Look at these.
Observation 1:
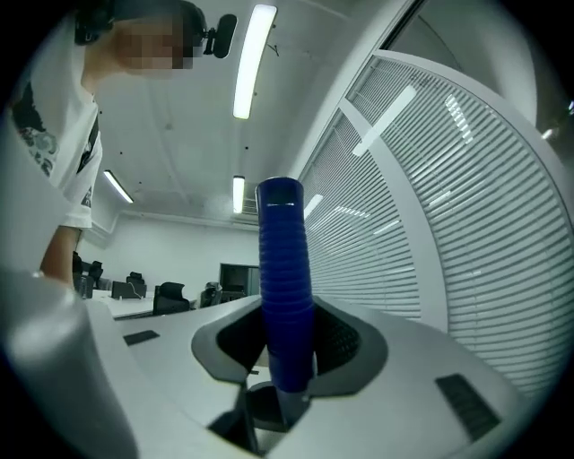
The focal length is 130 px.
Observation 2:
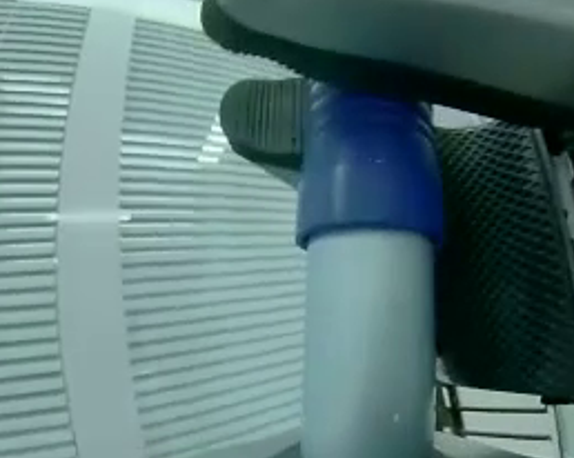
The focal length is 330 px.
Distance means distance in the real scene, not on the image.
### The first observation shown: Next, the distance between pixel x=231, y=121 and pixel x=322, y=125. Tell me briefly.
Close to 192.4 cm.

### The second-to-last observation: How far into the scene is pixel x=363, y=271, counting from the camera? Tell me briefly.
Looks like 59.8 cm.

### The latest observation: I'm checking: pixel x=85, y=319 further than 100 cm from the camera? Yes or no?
no

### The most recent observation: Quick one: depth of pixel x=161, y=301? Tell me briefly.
Looks like 50.9 cm.

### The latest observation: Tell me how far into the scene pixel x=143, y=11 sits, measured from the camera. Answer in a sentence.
It's 66.7 cm away.

